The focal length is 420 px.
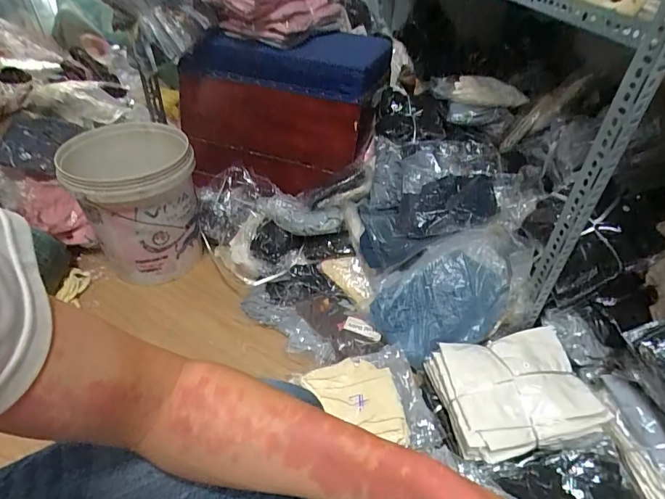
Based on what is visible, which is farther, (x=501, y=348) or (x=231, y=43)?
(x=231, y=43)

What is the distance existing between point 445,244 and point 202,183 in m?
0.789

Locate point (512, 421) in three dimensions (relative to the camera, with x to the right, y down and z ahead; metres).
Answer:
(0.325, 0.312, 0.754)

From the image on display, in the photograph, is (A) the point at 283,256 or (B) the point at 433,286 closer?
(B) the point at 433,286

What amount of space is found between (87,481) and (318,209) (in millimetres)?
833

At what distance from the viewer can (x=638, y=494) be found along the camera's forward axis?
71.8cm

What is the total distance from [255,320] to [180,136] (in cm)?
53.1

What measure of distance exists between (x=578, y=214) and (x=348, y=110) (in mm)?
629

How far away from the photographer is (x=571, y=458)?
71.8cm

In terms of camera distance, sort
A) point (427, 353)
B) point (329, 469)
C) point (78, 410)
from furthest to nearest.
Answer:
point (427, 353) > point (329, 469) > point (78, 410)

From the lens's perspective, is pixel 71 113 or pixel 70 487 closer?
pixel 70 487

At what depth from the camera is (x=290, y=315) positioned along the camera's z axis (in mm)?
1062

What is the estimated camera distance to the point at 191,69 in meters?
1.293

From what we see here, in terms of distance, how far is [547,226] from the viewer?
0.841m

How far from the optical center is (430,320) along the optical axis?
3.060ft

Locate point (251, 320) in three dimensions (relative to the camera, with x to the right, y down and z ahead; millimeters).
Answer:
(-210, 185, 1081)

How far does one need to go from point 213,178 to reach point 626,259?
3.595 ft

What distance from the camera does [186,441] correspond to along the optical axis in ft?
1.078

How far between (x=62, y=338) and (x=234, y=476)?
6.51 inches

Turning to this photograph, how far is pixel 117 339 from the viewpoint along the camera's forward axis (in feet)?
1.065

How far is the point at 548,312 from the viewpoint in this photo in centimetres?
89.1

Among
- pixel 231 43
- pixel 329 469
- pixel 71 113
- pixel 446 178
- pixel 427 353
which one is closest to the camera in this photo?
pixel 329 469

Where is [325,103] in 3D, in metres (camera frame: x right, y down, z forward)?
(-0.019, -0.405, 1.156)
